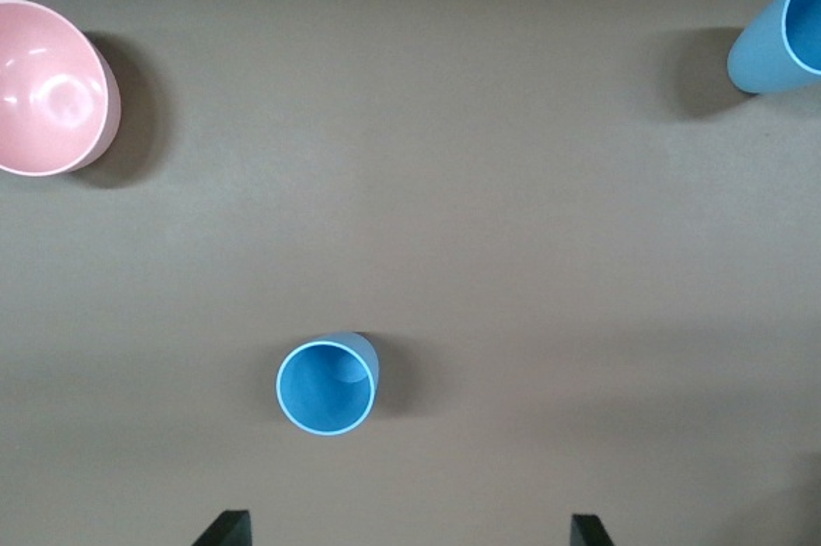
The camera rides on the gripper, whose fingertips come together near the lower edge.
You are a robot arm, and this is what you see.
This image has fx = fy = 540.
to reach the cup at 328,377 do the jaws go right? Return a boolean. false
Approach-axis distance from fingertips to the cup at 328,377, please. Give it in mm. 357
